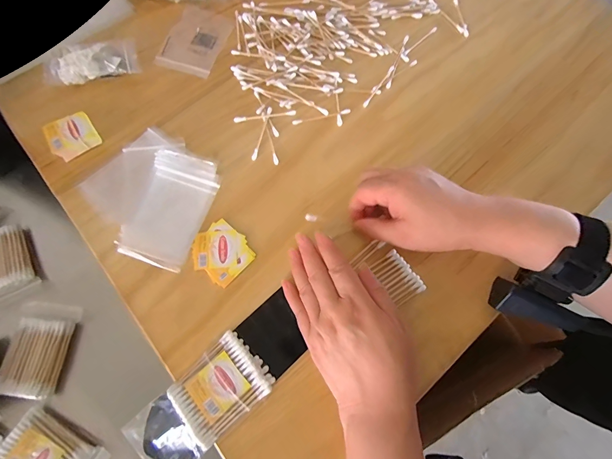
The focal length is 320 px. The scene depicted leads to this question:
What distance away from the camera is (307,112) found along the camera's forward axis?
0.388m

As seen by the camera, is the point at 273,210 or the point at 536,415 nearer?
the point at 273,210

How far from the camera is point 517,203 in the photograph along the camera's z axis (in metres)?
0.277

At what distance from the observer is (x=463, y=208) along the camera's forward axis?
0.271m

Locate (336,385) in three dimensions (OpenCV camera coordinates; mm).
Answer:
(26, 132, 269)

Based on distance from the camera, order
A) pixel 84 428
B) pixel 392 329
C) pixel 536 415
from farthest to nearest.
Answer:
1. pixel 536 415
2. pixel 84 428
3. pixel 392 329

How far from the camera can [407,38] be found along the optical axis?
0.429 meters

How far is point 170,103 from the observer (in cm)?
38.7

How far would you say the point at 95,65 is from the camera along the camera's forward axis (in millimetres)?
378

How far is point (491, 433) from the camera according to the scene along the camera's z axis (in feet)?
2.396

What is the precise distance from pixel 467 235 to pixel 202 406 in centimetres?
26.8

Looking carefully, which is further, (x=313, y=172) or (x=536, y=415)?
(x=536, y=415)

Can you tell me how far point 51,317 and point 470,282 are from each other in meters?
0.443

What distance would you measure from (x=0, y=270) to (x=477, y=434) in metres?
0.924

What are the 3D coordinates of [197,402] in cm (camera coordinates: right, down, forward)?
(-9.2, 14.7, 26.9)

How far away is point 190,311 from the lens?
307mm

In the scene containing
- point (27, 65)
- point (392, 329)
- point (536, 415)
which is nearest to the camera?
point (392, 329)

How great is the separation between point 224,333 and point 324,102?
0.289 metres

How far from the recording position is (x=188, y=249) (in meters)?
0.327

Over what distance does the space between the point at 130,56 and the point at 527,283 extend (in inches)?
19.44

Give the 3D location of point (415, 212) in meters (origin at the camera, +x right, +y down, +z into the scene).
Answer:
(0.096, -0.014, 0.277)

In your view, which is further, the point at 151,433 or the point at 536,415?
the point at 536,415

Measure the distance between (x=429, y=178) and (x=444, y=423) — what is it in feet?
1.045
